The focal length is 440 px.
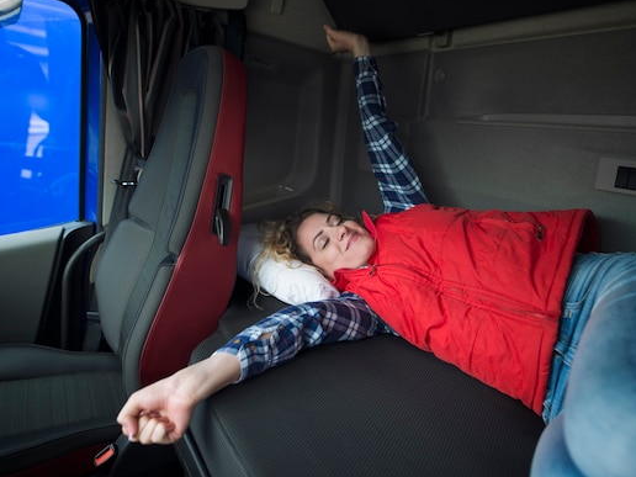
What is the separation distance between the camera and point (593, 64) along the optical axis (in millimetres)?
1430

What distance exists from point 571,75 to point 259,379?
1.40 meters

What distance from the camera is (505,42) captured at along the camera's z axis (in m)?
1.65

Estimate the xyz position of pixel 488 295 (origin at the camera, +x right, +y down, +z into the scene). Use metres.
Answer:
(0.45, 0.15, 1.15)

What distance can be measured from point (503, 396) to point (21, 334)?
1722 millimetres

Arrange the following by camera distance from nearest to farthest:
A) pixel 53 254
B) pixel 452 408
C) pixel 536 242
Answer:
1. pixel 452 408
2. pixel 536 242
3. pixel 53 254

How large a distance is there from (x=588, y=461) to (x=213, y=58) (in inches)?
50.2

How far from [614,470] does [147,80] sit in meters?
1.78

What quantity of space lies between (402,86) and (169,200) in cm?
128

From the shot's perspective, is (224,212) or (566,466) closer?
(566,466)

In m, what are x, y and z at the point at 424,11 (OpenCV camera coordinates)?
(0.42, -0.90, 1.76)

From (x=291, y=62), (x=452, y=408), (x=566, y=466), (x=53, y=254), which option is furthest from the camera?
(x=291, y=62)

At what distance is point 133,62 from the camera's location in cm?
165

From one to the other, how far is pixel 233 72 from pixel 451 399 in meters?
1.07

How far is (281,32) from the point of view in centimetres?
200

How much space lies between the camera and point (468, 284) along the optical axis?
1.21m

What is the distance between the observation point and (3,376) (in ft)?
4.44

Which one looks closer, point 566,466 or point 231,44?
point 566,466

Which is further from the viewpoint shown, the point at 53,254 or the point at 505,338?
the point at 53,254

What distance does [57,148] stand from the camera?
5.86 feet

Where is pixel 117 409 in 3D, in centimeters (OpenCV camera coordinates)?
(-56, 48, 125)

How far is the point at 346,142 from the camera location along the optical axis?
2.36 metres

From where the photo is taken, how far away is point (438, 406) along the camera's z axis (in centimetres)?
103
